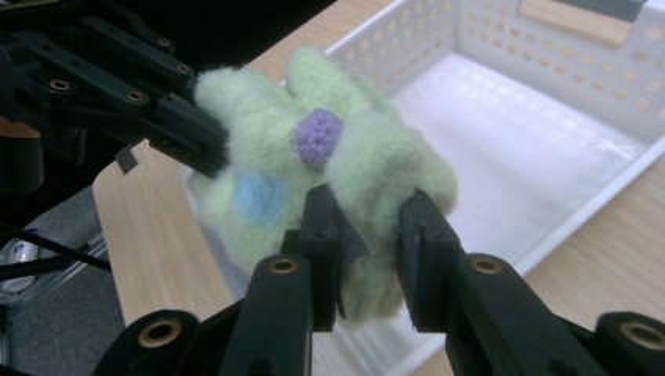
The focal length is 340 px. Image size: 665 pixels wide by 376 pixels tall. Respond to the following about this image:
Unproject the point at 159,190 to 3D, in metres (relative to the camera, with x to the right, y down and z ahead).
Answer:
(-0.188, 0.001, 0.370)

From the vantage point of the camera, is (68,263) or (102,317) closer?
(102,317)

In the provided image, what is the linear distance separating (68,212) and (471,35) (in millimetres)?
1654

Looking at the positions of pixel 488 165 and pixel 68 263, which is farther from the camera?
pixel 68 263

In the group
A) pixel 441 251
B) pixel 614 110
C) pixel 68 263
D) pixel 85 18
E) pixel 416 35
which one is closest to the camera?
pixel 441 251

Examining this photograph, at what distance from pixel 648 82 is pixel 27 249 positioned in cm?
183.3

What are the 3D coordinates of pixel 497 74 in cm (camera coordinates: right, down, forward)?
(15.0, -10.3, 30.5)

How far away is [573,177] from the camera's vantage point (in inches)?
9.37

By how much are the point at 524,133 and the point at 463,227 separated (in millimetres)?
94

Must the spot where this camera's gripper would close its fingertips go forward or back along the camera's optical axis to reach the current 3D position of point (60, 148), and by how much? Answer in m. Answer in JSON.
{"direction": "forward", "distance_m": 0.019}

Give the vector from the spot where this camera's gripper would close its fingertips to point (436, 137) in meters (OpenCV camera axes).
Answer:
(0.082, -0.053, 0.180)

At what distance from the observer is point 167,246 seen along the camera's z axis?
0.33 metres

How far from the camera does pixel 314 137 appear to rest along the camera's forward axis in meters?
0.10

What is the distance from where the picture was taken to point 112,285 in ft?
3.72

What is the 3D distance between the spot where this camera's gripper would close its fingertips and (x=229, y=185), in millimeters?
52

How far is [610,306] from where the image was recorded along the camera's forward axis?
0.20 m

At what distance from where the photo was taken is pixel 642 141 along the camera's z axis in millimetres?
235

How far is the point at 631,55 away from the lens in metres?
0.22

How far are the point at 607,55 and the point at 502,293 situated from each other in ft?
0.84

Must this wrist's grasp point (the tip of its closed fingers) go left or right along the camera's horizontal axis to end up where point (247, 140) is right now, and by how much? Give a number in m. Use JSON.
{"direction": "left", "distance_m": 0.032}

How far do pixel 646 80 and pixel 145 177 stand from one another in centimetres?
45.4

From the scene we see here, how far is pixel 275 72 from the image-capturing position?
411mm

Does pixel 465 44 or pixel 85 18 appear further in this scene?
pixel 465 44

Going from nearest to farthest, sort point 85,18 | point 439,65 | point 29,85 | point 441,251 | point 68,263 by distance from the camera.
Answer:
1. point 441,251
2. point 29,85
3. point 85,18
4. point 439,65
5. point 68,263

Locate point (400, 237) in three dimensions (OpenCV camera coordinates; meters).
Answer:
(0.018, 0.013, 0.090)

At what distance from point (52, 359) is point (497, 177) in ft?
4.59

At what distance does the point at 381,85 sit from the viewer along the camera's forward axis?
31.6cm
